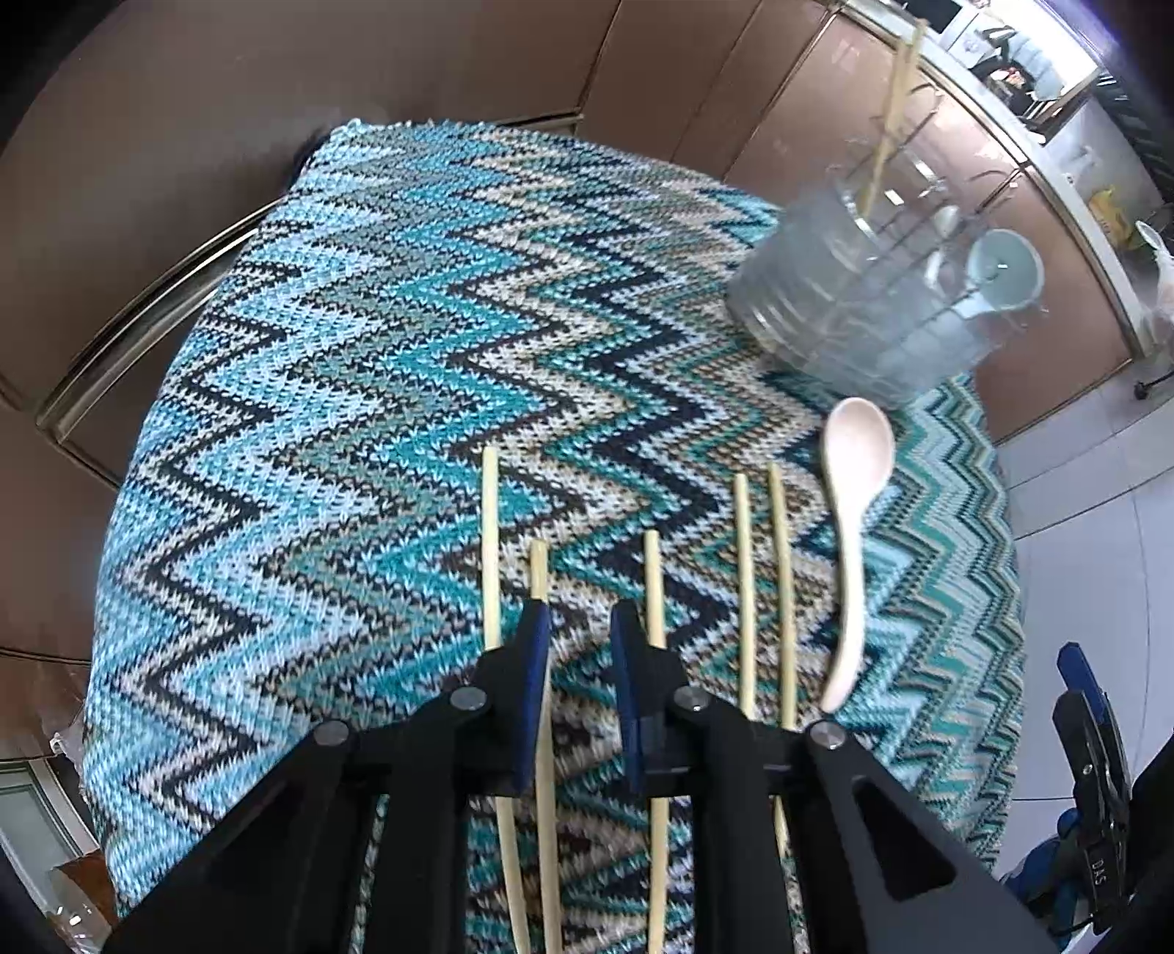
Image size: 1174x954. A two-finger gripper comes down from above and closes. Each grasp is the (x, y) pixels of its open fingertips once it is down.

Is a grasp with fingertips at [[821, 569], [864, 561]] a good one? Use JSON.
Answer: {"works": true}

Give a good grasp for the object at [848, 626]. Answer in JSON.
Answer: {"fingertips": [[792, 438], [892, 498]]}

